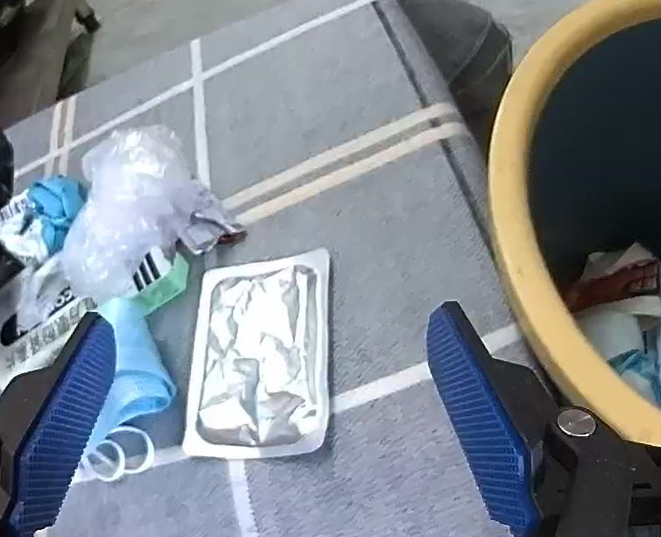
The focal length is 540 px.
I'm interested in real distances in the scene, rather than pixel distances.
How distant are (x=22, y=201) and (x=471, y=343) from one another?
25.6 cm

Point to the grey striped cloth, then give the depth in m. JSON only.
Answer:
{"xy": [317, 127], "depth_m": 0.295}

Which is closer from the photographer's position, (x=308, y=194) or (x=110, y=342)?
(x=110, y=342)

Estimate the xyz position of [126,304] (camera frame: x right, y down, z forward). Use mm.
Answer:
(-93, 19, 238)

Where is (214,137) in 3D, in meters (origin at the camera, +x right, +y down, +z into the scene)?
(-0.071, -0.080, 0.319)

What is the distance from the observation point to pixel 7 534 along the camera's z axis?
61 millimetres

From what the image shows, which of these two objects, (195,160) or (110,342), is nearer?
(110,342)

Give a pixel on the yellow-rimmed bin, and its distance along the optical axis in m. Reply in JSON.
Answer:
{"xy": [509, 163], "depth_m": 0.211}

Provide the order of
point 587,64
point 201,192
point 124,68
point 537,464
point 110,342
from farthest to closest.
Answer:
point 124,68 → point 201,192 → point 587,64 → point 110,342 → point 537,464

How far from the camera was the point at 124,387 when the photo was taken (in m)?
0.213

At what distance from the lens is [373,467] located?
8.12 inches

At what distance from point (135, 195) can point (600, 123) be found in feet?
0.853

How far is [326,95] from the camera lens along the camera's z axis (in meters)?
0.305

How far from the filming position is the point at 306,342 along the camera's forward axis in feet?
0.754

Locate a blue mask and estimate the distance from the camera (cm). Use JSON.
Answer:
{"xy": [132, 374], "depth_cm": 21.7}

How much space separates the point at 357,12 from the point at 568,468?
0.324m

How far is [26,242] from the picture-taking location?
9.90 inches

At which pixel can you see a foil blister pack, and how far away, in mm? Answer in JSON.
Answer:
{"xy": [260, 364], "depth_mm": 229}

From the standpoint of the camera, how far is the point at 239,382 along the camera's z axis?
22.9cm

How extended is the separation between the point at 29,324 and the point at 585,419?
10.40 inches

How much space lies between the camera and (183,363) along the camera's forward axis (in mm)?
255
